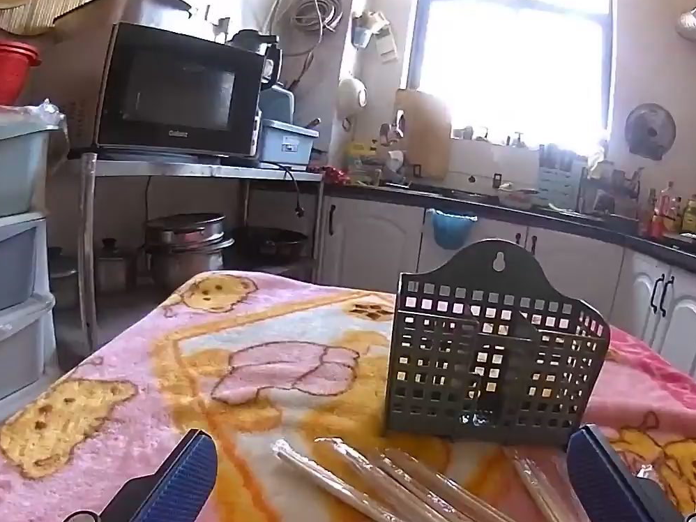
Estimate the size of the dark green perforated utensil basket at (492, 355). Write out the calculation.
Physical size ~ 17.5 cm
Edges: (489, 441), (511, 243)
Apparent size = sqrt((511 - 489)**2 + (441 - 243)**2) = 199 px
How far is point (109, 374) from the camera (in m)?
0.364
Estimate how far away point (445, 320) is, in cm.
31.8
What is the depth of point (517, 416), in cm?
33.9
